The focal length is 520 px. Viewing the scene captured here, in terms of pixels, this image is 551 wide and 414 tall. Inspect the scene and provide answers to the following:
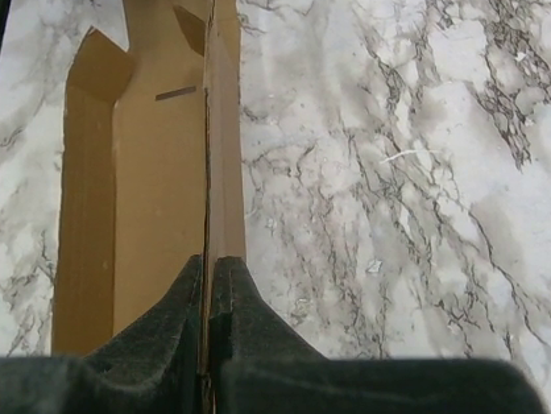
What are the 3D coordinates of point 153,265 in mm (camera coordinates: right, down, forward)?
(-73, 35, 305)

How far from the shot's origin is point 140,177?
32.5 cm

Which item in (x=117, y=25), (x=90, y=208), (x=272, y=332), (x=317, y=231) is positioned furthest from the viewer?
(x=117, y=25)

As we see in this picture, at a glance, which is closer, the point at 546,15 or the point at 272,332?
the point at 272,332

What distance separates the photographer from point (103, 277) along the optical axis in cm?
29.7

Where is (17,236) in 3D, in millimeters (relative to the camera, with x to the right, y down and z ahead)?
(-175, 20, 339)

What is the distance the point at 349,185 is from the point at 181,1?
0.554 feet

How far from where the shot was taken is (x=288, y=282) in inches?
12.57

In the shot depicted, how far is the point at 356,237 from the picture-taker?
32.9 cm

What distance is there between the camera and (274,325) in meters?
0.093

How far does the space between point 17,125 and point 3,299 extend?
0.134 metres

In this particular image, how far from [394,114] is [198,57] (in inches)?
5.50

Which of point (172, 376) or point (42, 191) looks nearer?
point (172, 376)

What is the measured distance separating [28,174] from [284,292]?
0.200 m

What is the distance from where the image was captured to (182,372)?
0.069 m

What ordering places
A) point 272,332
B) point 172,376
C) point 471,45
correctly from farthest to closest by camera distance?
point 471,45, point 272,332, point 172,376

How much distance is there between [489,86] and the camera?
0.370 metres

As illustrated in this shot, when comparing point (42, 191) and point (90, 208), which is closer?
point (90, 208)

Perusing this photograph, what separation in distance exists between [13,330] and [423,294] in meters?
0.252

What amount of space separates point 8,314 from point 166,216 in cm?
12.1

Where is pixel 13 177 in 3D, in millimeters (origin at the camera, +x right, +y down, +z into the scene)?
(-187, -21, 358)

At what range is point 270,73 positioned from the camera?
0.383 m

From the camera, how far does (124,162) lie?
33.0 centimetres
